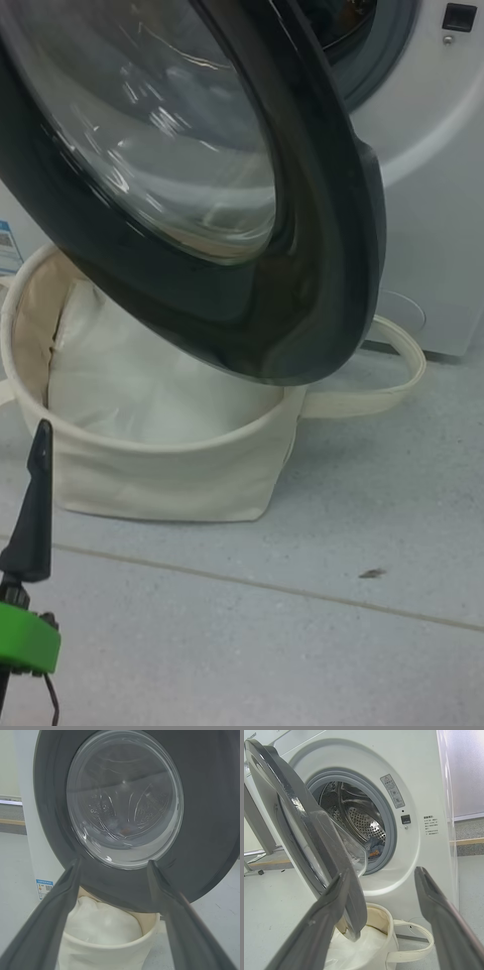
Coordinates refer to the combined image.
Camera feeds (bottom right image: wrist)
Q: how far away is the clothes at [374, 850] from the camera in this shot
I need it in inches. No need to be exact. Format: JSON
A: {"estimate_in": 25}
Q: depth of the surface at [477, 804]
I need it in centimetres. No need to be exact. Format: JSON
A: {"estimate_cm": 113}
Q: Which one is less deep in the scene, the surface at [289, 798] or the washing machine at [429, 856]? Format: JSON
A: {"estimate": "surface at [289, 798]"}
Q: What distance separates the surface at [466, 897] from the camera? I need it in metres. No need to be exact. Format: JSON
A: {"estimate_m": 0.73}
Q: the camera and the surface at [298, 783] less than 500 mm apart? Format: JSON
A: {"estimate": true}
